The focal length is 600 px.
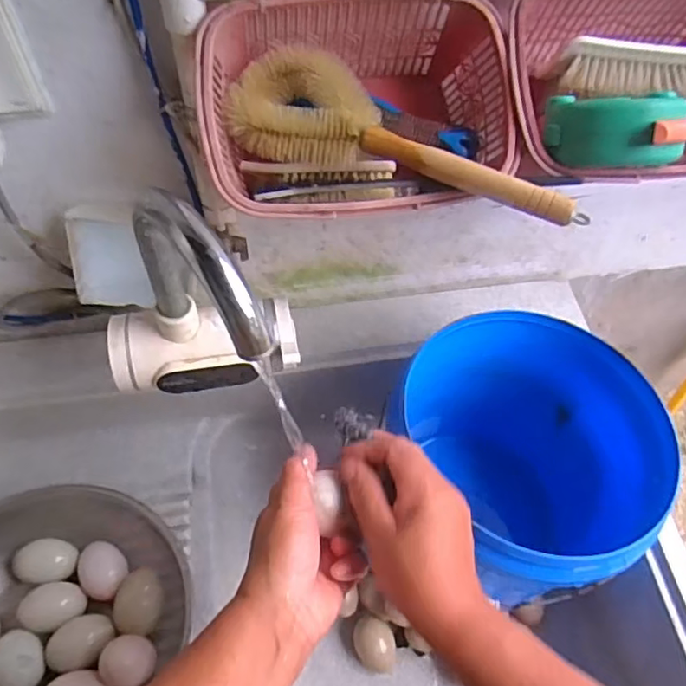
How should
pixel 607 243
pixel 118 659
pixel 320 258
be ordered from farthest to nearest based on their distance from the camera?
pixel 607 243
pixel 320 258
pixel 118 659

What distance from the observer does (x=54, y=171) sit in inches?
19.69

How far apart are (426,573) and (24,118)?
1.453ft

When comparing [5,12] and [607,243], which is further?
[607,243]

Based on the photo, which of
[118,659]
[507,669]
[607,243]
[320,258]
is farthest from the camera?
[607,243]

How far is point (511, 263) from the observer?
0.744m

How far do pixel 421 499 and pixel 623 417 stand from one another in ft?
1.081

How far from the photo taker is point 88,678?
21.12 inches

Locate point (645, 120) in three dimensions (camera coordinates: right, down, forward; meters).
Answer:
(0.191, -0.140, 0.378)

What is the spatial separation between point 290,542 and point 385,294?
42.7 cm

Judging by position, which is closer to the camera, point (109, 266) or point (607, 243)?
point (109, 266)

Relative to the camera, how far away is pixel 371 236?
653mm

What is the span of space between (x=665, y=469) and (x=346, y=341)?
35.2cm

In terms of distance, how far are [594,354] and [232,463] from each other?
16.88 inches

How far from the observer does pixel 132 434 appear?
712mm

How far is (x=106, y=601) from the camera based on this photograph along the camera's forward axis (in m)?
0.574

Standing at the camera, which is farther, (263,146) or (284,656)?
(263,146)

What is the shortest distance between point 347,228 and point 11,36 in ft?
1.100

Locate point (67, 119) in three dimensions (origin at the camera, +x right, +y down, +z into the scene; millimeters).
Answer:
(-217, -177, 473)

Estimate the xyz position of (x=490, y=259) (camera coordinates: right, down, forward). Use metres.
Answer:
(0.179, -0.101, 0.728)

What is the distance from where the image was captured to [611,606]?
651mm

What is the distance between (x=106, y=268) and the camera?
57.5 centimetres

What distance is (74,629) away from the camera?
56.5 centimetres
